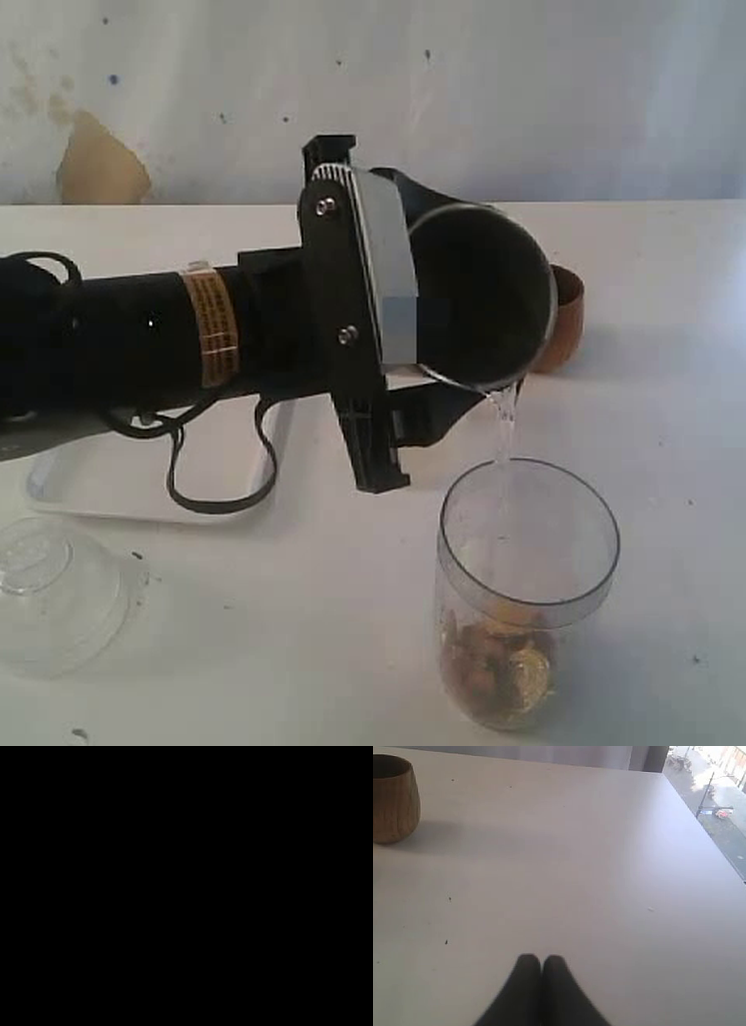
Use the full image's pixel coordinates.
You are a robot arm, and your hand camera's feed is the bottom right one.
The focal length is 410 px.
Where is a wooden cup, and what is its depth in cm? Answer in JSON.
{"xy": [381, 798], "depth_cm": 41.1}
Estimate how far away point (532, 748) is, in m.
0.74
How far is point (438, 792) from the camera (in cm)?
58.4
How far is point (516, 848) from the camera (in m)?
0.48
